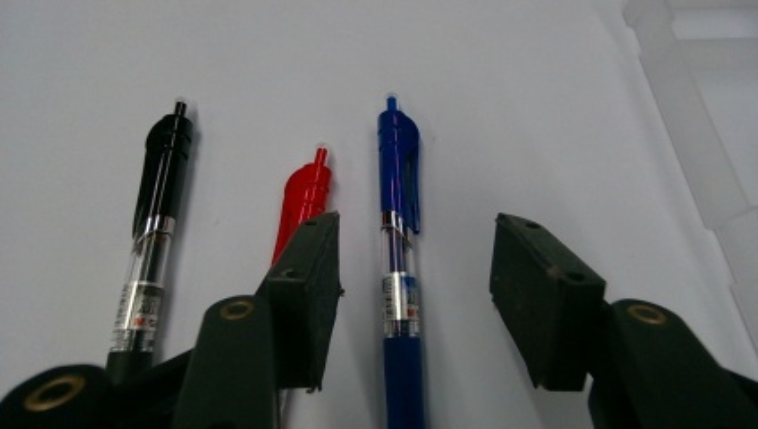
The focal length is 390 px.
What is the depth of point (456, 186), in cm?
15.2
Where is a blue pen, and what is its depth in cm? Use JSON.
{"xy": [399, 129], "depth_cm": 15.2}
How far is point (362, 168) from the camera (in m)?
0.15
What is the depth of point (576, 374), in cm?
7.4
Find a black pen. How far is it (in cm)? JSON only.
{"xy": [168, 138], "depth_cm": 14.8}
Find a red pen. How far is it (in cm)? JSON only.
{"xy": [306, 190], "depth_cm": 14.0}
